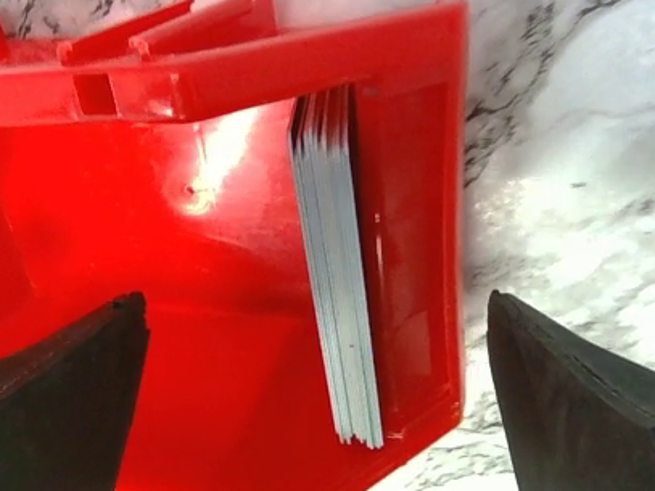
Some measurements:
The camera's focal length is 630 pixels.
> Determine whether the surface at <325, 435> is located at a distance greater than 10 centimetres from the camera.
yes
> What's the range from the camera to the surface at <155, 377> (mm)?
201
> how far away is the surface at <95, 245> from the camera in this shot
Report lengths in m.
0.226
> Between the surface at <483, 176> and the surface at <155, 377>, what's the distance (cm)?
11.8
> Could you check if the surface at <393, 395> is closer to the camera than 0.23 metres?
yes
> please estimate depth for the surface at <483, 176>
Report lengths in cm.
17.8
